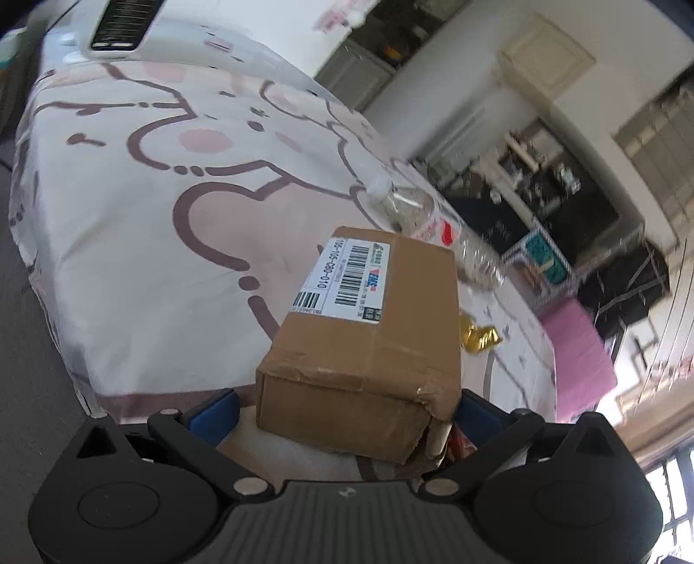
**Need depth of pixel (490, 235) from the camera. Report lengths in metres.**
1.964 metres.

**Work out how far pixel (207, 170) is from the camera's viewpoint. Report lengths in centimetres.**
24.0 centimetres.

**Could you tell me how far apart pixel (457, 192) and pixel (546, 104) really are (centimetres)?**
93.1 centimetres.

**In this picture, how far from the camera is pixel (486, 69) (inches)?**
60.6 inches.

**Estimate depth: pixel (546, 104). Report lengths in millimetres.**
1460 millimetres.

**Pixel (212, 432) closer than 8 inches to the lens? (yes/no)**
Yes.

